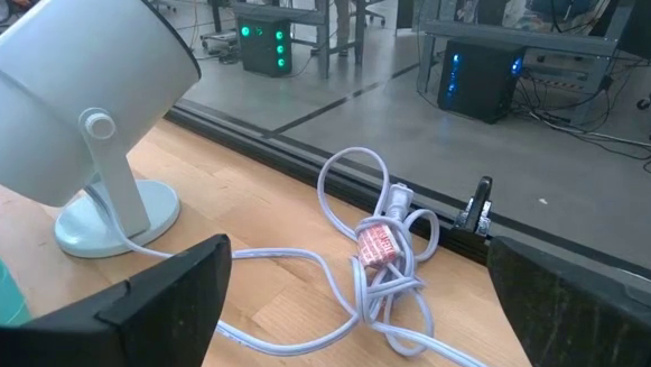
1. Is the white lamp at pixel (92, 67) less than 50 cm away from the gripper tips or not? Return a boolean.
true
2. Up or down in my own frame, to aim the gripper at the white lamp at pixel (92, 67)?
up
